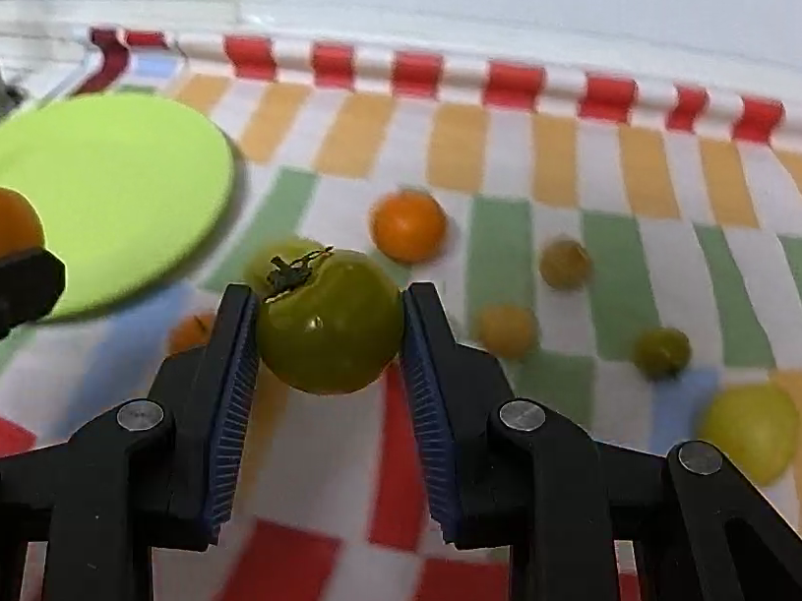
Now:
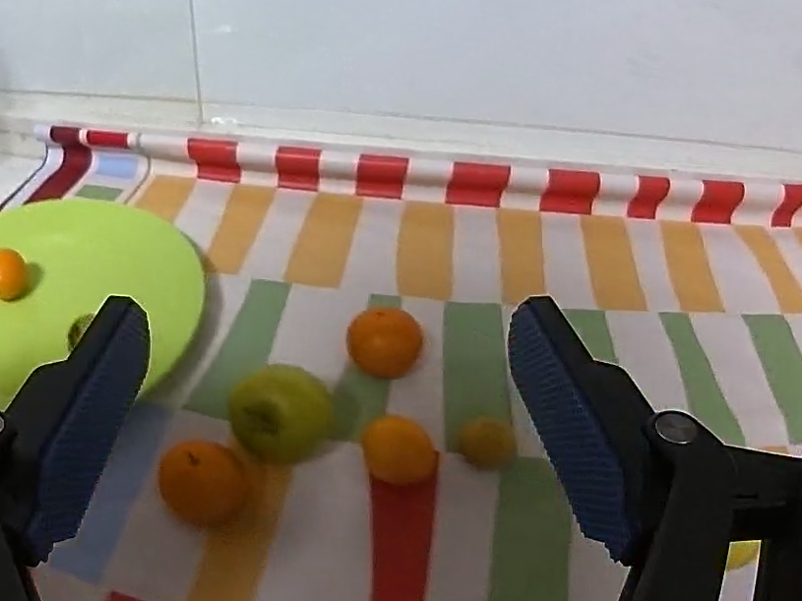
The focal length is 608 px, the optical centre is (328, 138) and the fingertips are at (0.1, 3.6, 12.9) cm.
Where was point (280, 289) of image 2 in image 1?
[309, 178]
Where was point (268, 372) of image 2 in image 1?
[291, 256]
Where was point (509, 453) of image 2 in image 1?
[530, 345]
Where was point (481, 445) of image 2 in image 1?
[503, 334]
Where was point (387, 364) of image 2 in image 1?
[410, 246]
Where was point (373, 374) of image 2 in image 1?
[395, 257]
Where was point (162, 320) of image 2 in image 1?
[188, 206]
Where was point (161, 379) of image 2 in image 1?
[180, 259]
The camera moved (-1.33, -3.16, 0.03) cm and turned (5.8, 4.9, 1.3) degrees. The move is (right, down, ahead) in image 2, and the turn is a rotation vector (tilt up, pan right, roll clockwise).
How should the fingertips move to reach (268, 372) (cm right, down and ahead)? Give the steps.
Match in image 1: (291, 256)
Lens distortion: too large to triangulate
Depth by eye ≈ 27.0 cm
Right of the camera ≈ -2.9 cm
Down from the camera ≈ 11.0 cm
From the fingertips = (right, down, depth) − fingertips = (-2.9, 11.0, 27.0) − (0.1, 3.6, 12.9) = (-3.0, 7.4, 14.1) cm
Would closing now pinch that exact spot? no
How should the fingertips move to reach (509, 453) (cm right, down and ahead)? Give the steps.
Match in image 1: (530, 345)
Lens distortion: too large to triangulate
Depth by eye ≈ 26.1 cm
Right of the camera ≈ 8.9 cm
Down from the camera ≈ 15.6 cm
From the fingertips = (right, down, depth) − fingertips = (8.9, 15.6, 26.1) − (0.1, 3.6, 12.9) = (8.8, 12.0, 13.2) cm
Would closing now pinch that exact spot? no
